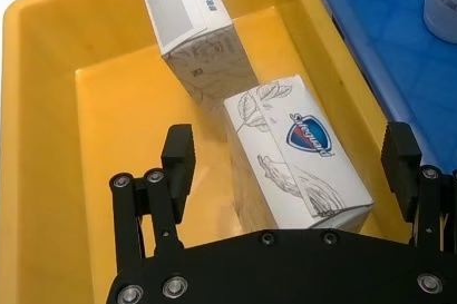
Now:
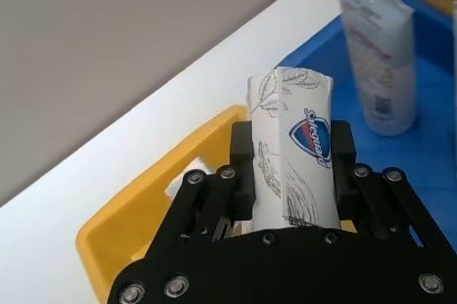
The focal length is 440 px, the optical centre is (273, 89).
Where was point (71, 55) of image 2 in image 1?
out of view
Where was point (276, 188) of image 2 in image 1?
moved
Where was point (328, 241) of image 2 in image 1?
on the gripper
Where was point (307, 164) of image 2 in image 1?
moved
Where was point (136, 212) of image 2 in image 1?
[95, 9]
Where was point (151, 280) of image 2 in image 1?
on the gripper
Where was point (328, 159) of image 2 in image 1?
moved
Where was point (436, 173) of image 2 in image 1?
out of view
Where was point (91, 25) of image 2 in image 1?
out of view
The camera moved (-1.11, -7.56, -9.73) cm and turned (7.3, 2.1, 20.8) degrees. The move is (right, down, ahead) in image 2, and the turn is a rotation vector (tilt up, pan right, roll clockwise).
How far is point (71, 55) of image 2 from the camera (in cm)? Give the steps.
In image 1: out of view, so can't triangulate
Depth by eye ~ 42.1 cm
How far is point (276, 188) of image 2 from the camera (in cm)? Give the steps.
In image 1: it moved, so can't triangulate
Depth by eye ~ 14.9 cm
